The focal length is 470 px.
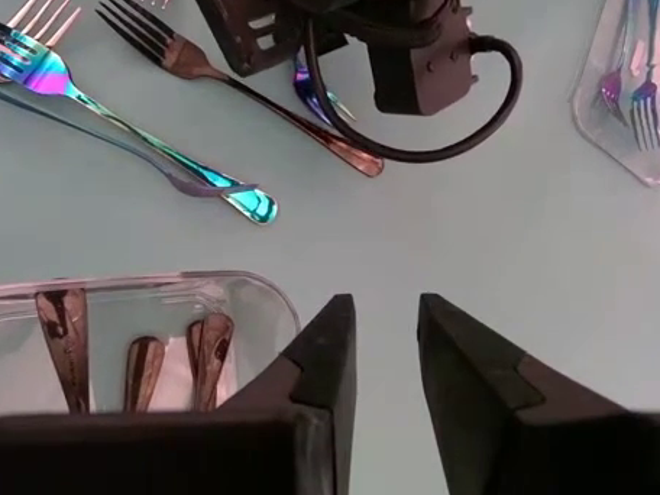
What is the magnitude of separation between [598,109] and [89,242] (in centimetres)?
45.8

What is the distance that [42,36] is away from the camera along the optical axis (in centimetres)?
27.2

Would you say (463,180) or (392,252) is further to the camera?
(463,180)

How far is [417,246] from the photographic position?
1.186 ft

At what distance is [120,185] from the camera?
283mm

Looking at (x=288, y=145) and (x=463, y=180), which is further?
(x=463, y=180)

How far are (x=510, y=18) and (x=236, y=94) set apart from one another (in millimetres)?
268

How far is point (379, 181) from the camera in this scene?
1.157ft

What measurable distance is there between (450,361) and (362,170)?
27.6cm

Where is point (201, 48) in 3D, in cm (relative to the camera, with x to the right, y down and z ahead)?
(-8.4, -13.0, 30.8)

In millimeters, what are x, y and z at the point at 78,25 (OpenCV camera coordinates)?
(-150, -133, 280)

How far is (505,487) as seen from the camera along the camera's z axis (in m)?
0.06

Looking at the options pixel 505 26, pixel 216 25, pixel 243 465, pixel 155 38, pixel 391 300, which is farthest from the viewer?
pixel 505 26

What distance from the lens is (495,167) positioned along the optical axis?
0.40 m

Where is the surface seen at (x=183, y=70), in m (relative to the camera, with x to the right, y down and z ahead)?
(-0.093, -0.113, 0.300)

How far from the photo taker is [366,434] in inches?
13.18

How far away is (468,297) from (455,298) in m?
0.01

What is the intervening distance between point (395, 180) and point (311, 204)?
7.2 centimetres

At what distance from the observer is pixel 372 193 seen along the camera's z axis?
13.75 inches

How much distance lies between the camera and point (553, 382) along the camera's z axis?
66 mm

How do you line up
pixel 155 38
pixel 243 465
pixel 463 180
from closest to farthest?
pixel 243 465 → pixel 155 38 → pixel 463 180

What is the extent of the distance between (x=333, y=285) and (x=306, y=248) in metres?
0.03

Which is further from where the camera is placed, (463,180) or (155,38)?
(463,180)
